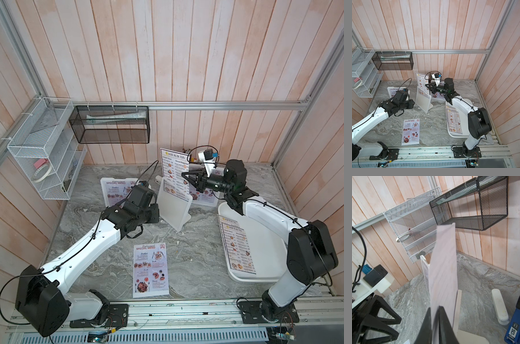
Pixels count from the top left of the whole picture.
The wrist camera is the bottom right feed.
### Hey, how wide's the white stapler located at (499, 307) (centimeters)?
A gripper closing on the white stapler located at (499, 307) needs an opening of about 3 cm.

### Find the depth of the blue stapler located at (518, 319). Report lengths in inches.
The blue stapler located at (518, 319) appears at a camera distance of 10 in.

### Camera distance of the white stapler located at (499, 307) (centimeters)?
The distance between the lens and the white stapler located at (499, 307) is 31 cm.

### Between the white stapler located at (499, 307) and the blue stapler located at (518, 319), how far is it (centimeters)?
Going straight from the blue stapler located at (518, 319) to the white stapler located at (499, 307) covers 5 cm.

